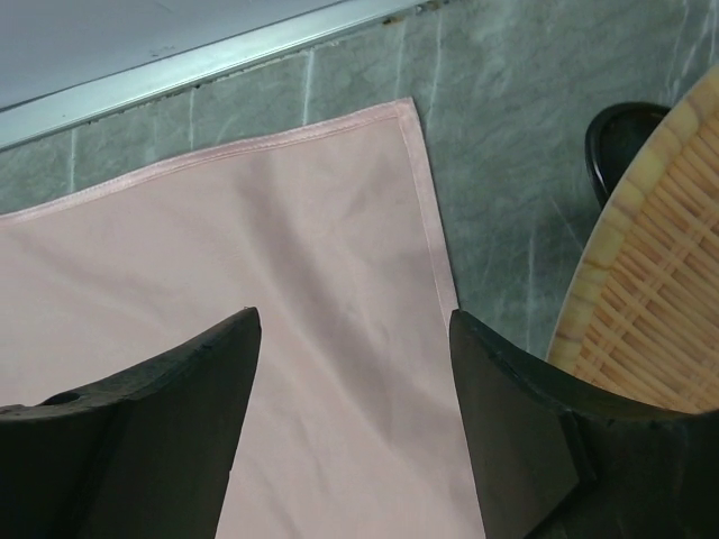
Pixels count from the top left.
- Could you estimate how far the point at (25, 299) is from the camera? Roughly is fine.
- 28 centimetres.
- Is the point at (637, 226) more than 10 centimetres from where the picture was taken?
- Yes.
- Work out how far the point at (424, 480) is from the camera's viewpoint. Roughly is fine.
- 22 centimetres.
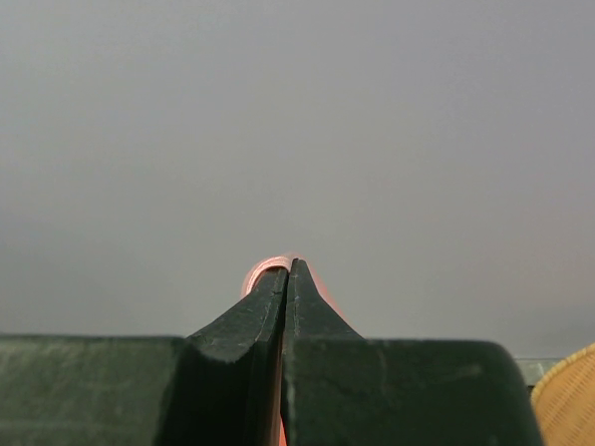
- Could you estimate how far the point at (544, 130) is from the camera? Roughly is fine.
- 46 centimetres.
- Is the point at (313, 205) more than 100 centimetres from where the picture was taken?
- No.
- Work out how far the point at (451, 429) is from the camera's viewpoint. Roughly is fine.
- 3 centimetres.
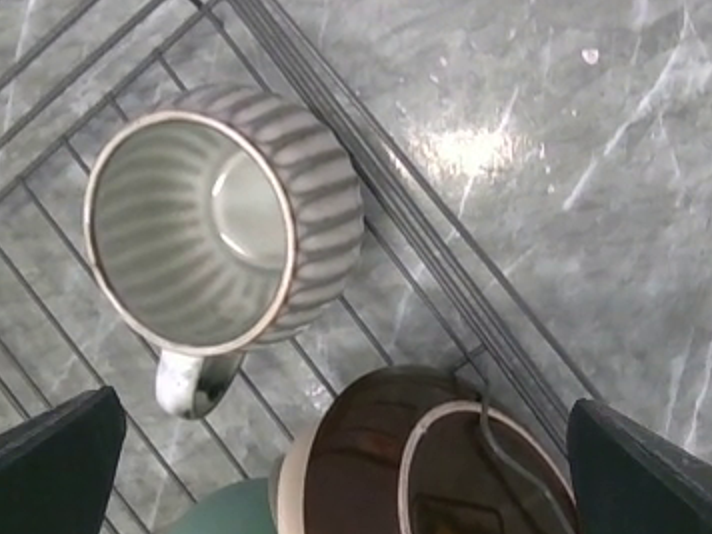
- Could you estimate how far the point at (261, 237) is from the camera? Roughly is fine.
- 34 centimetres.
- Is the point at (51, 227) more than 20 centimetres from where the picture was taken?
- Yes.
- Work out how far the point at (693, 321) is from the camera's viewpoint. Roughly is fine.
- 35 centimetres.
